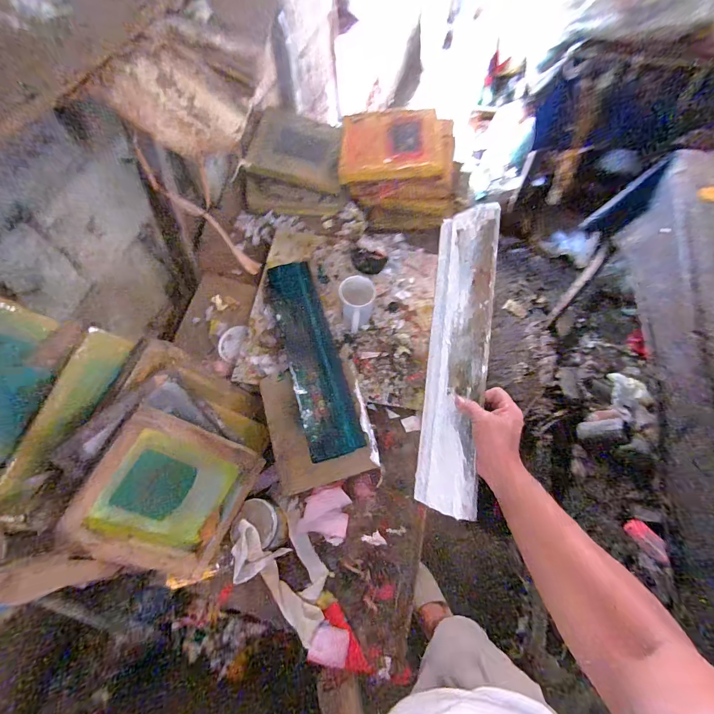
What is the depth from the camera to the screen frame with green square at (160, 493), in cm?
65.7
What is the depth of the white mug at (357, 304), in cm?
83.4
